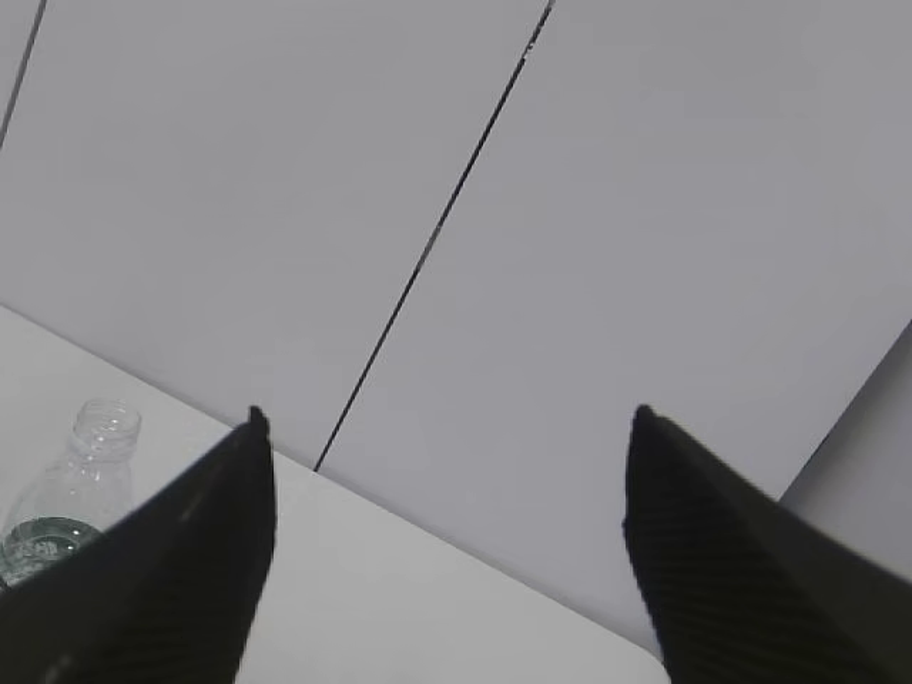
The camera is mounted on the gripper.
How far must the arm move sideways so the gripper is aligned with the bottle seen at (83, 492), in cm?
Left by 18.4 centimetres

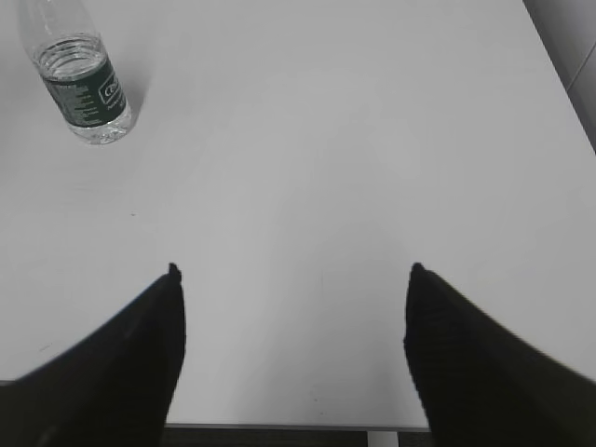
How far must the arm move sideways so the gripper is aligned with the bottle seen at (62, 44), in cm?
Left by 18.2 centimetres

